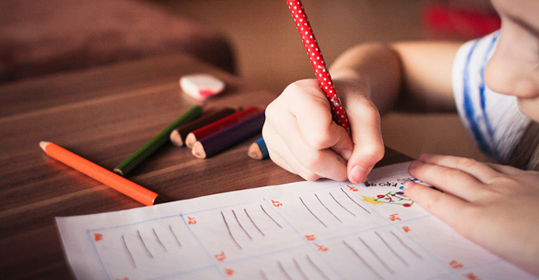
- What is the maximum extent of the orange colored pencil at <101, 174>? In cm, please.
= 8.3
- What's the grasp width for the maroon colored pencil at <220, 125>? In cm, please.
= 0.7
- I need the width of the teal colored pencil at <156, 142>. In cm, please.
= 0.8
- How much is the distance from the teal colored pencil at <156, 142> to the maroon colored pencil at <220, 125>? In cm, please.
= 4.8
- Quick check: width of the orange colored pencil at <101, 174>? In cm, please.
= 0.8
- Please estimate how far the white eraser at <201, 85> lies from the purple colored pencil at <228, 136>. In cm, please.
= 11.8
- The white eraser and the maroon colored pencil at <220, 125>: which of them is farther from the lens?
= white eraser
- What is the longest dimension of the white eraser? In cm, please.
= 4.1
